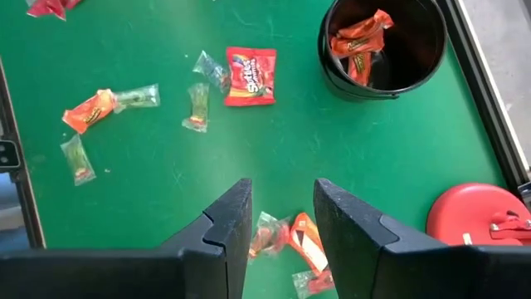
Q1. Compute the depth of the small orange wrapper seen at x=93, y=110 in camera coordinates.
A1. It's roughly 41.8 cm from the lens.

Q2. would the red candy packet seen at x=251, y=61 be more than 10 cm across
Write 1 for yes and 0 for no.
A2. 0

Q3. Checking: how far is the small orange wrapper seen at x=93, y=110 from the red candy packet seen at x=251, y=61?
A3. Straight line: 25.9 cm.

